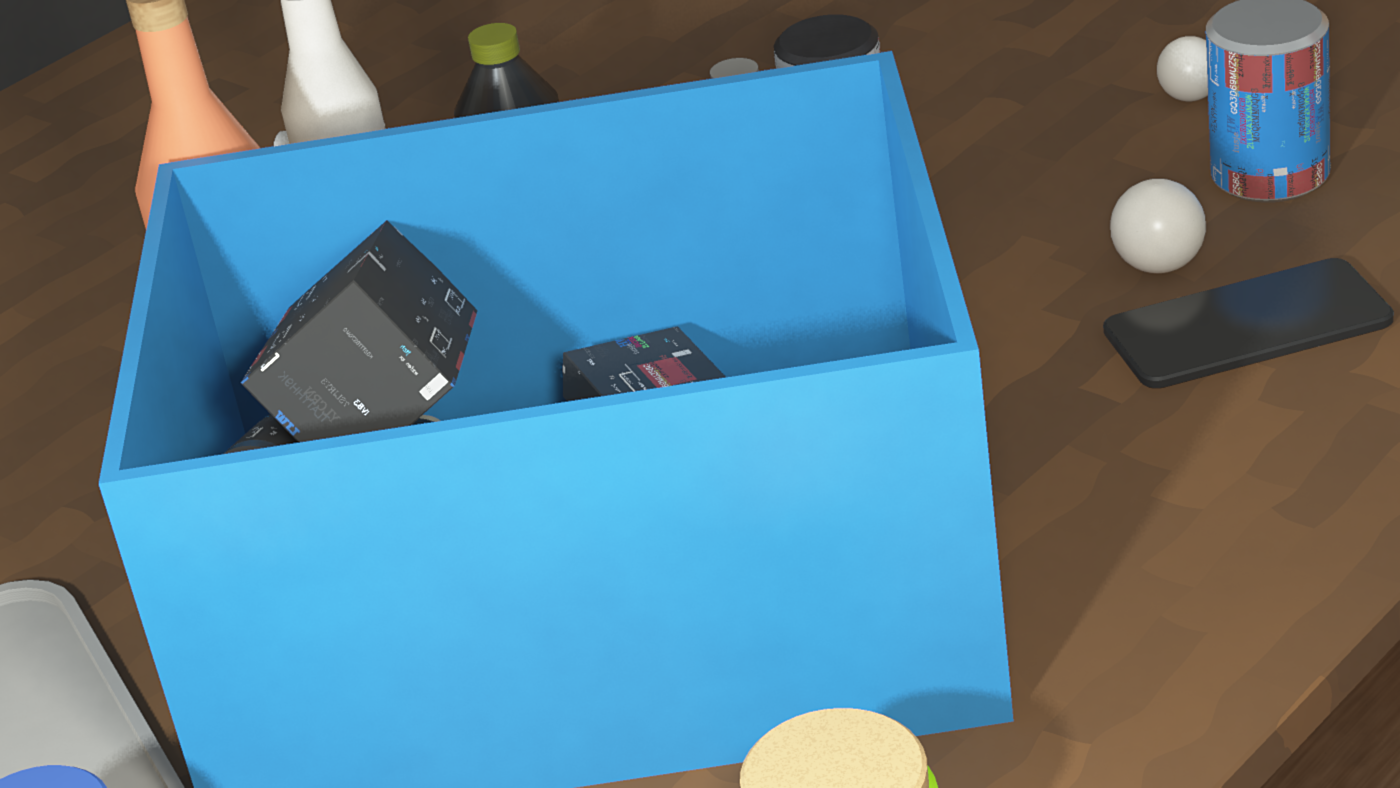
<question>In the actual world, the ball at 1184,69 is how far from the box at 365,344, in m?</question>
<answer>My estimate is 0.70 m.</answer>
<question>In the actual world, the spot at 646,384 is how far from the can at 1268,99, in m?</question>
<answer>My estimate is 0.46 m.</answer>
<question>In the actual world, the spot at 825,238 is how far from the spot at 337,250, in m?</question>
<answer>My estimate is 0.27 m.</answer>
